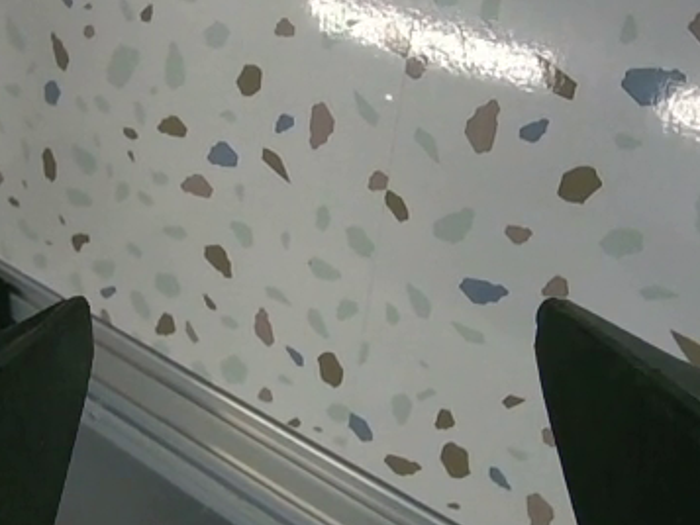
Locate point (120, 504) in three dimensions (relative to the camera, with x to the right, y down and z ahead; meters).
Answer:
(-0.157, 0.165, 0.527)

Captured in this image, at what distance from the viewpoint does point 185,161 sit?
1.215ft

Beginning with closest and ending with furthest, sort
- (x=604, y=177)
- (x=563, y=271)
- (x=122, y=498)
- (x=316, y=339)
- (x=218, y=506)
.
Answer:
(x=604, y=177) < (x=563, y=271) < (x=316, y=339) < (x=218, y=506) < (x=122, y=498)

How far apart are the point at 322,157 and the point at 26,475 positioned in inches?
8.87

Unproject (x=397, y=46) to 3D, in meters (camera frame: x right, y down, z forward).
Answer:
(0.017, -0.081, 0.285)

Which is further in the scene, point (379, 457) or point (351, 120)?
point (379, 457)

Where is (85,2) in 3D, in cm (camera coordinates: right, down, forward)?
(-13.0, -12.7, 36.5)

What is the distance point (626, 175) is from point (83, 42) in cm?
26.7

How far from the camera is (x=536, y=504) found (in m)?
0.336

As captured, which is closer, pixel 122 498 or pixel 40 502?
pixel 40 502

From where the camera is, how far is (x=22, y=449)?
0.373 ft

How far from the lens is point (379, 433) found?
1.217 ft

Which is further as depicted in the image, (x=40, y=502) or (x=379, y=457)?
(x=379, y=457)

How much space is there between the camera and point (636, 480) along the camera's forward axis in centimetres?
10.6

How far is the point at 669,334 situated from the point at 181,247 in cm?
23.6

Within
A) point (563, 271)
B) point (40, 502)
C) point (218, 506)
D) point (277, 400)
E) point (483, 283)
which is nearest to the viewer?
point (40, 502)

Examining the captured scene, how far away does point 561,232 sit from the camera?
28.0cm

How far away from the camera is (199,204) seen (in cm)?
37.6

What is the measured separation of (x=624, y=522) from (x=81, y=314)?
98 millimetres

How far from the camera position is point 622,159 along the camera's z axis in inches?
10.15

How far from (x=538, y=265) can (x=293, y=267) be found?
0.388 feet

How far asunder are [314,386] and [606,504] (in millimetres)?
273

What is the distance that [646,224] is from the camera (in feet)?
0.860
